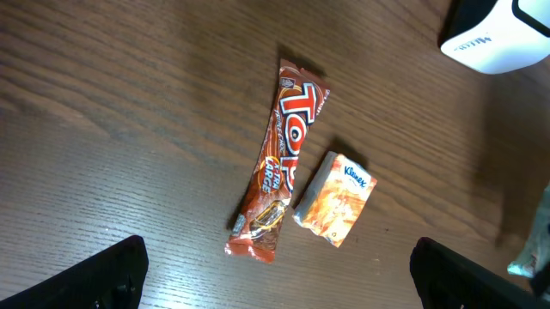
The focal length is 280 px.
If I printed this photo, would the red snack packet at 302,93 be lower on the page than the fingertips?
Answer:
No
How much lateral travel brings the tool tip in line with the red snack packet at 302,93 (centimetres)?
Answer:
Right: 2.1 cm
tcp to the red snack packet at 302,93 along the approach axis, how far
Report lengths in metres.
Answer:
~0.154 m
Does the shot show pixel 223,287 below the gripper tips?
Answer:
Yes
